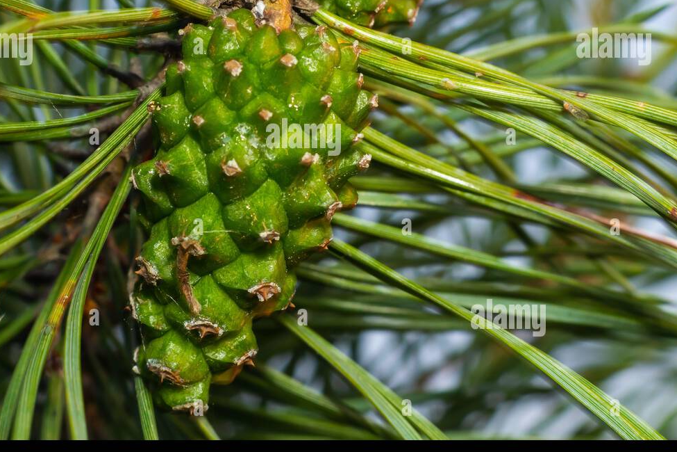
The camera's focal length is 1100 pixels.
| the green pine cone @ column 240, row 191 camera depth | 5.2 in |
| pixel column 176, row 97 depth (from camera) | 5.3 in |
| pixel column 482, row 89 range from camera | 5.5 in |
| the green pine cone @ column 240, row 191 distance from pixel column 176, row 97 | 0.6 in |
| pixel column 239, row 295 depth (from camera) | 5.4 in |
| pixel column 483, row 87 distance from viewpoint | 5.5 in |
